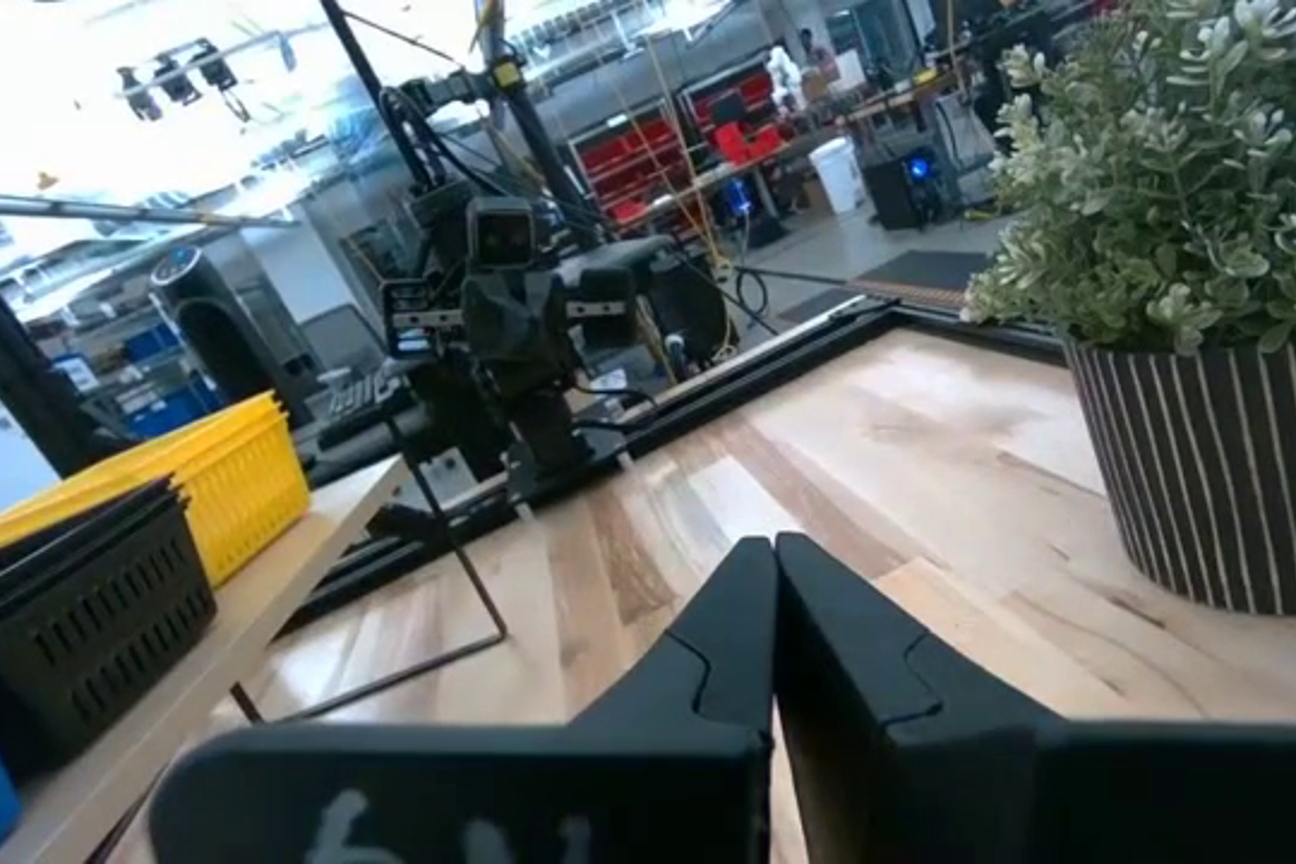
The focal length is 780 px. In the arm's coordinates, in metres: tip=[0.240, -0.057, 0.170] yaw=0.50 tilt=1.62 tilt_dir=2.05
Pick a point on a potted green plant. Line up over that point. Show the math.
Potted green plant: at (1227, 169)
Spot straight below the gripper: below the picture
Gap right in the picture ≈ 0.165 m
Gap up in the picture ≈ 0.156 m
Picture right, in the arm's axes = (cos(yaw), sin(yaw)) = (cos(0.50), sin(0.50)) = (0.878, 0.479)
Picture up, in the arm's axes = (-sin(yaw), cos(yaw)) = (-0.479, 0.878)
Move = gap right × picture right + gap up × picture up = 0.165 × (0.878, 0.479) + 0.156 × (-0.479, 0.878) = (0.070, 0.216) m
New position = tip + move = (0.240, -0.057) + (0.070, 0.216) = (0.310, 0.159) m
Length of the move = √(0.070² + 0.216²) = 0.227 m
Already lined up (within 0.02 m)? 0.227 ≥ 0.02, so no
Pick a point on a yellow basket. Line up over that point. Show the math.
Yellow basket: at (231, 457)
Spot straight below the gripper: below the picture
Gap right in the picture ≈ -0.271 m
Gap up in the picture ≈ 0.289 m
Picture right, in the arm's axes = (cos(yaw), sin(yaw)) = (cos(0.50), sin(0.50)) = (0.878, 0.479)
Picture up, in the arm's axes = (-sin(yaw), cos(yaw)) = (-0.479, 0.878)
Move = gap right × picture right + gap up × picture up = -0.271 × (0.878, 0.479) + 0.289 × (-0.479, 0.878) = (-0.376, 0.124) m
New position = tip + move = (0.240, -0.057) + (-0.376, 0.124) = (-0.136, 0.067) m
Length of the move = √((-0.376)² + 0.124²) = 0.396 m
Already lined up (within 0.02 m)? 0.396 ≥ 0.02, so no
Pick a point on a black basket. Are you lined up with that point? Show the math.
Black basket: at (80, 608)
Spot straight below the gripper: below the picture
Gap right in the picture ≈ -0.250 m
Gap up in the picture ≈ 0.147 m
Picture right, in the arm's axes = (cos(yaw), sin(yaw)) = (cos(0.50), sin(0.50)) = (0.878, 0.479)
Picture up, in the arm's axes = (-sin(yaw), cos(yaw)) = (-0.479, 0.878)
Move = gap right × picture right + gap up × picture up = -0.250 × (0.878, 0.479) + 0.147 × (-0.479, 0.878) = (-0.290, 0.009) m
New position = tip + move = (0.240, -0.057) + (-0.290, 0.009) = (-0.050, -0.048) m
Length of the move = √((-0.290)² + 0.009²) = 0.290 m
Lined up (within 0.02 m)? 0.290 ≥ 0.02, so no
